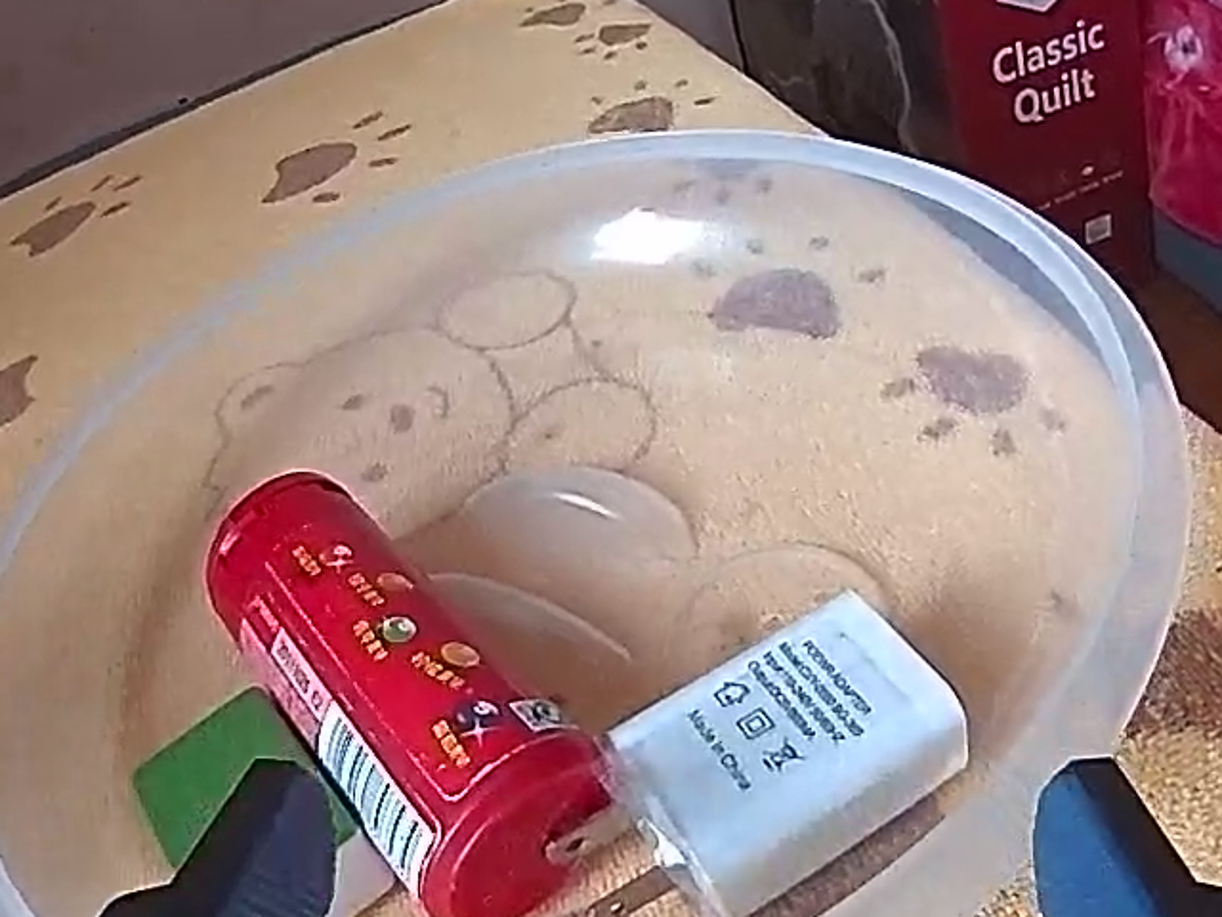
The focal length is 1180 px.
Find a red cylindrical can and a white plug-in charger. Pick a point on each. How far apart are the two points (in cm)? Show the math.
Red cylindrical can: pixel (398, 694), depth ≈ 16.4 cm
White plug-in charger: pixel (797, 751), depth ≈ 15.3 cm
Gap across the image ≈ 5.6 cm
Depth gap = 16.4 − 15.3 = 1.1 cm
Total distance = √(gap across the image² + depth gap²) = √(5.6² + 1.1²) = 5.7 cm
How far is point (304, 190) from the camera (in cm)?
39.4
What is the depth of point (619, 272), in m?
0.30
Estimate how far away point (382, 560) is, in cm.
18.9
